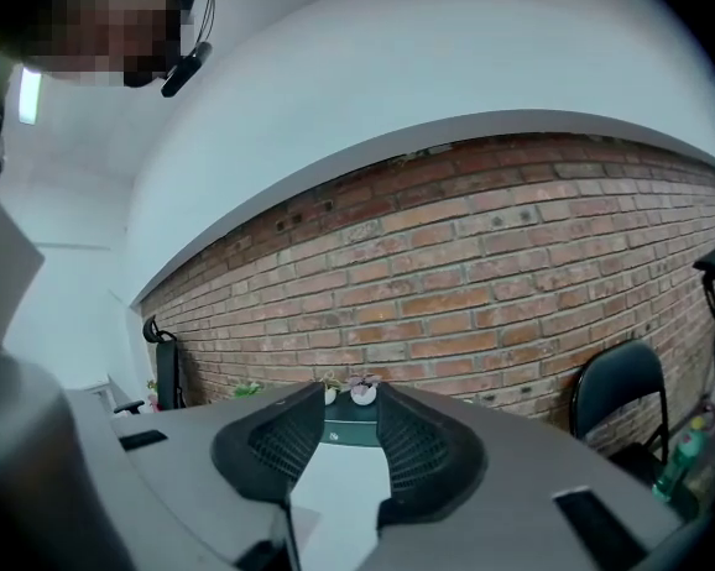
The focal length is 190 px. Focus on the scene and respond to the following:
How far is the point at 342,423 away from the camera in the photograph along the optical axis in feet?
1.13

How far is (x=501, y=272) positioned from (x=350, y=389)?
1.559 ft

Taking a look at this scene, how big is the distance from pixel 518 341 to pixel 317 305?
0.58 meters

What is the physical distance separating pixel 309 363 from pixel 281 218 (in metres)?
0.52

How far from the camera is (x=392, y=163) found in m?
0.49

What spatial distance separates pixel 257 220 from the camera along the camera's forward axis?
0.67 m

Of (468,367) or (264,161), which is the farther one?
(264,161)

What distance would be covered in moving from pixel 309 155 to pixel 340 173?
4.14 inches

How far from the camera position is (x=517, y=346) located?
1.264 ft

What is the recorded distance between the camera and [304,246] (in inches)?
23.23

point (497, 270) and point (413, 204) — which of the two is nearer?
point (497, 270)

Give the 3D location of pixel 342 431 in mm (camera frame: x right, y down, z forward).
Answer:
(-33, 321, 342)

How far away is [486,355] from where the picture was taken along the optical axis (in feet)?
1.35

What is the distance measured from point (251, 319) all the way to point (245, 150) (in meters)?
0.63

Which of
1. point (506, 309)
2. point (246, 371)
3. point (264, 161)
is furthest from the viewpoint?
point (246, 371)

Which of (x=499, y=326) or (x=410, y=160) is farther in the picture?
(x=410, y=160)

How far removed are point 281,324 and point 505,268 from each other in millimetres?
704

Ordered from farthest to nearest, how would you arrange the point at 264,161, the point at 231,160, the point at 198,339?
the point at 198,339 → the point at 231,160 → the point at 264,161

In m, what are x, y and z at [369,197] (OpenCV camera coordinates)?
(0.035, -0.260, 0.520)

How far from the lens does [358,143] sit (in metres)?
0.38

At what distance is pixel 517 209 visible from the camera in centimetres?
38.7

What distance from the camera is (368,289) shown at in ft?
1.71

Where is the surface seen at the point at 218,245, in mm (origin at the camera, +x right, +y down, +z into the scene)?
(-662, -197, 758)
